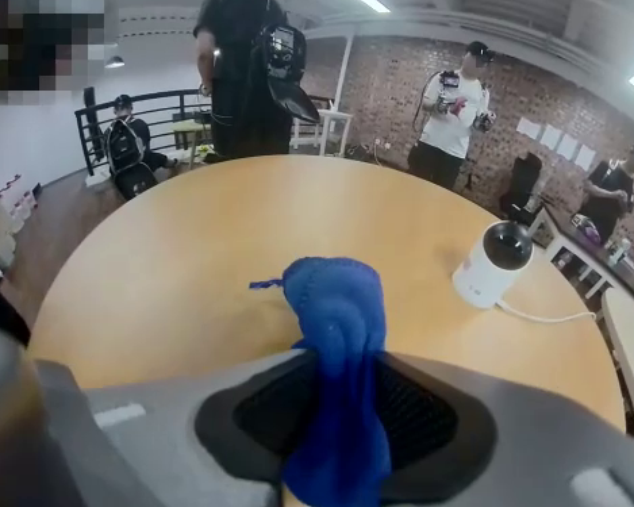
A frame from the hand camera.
what is the distance from camera to the surface at 339,106 minus the distance to the surface at 323,139
Approximately 71.6 centimeters.
I'm checking: the surface at 408,72 further than 130 centimeters from the camera?
yes
What's the distance from my viewpoint to the surface at 215,294?
21.4 centimeters or so.
What's the distance from my viewpoint to the surface at 226,238?
I'd say 28.1 centimeters.
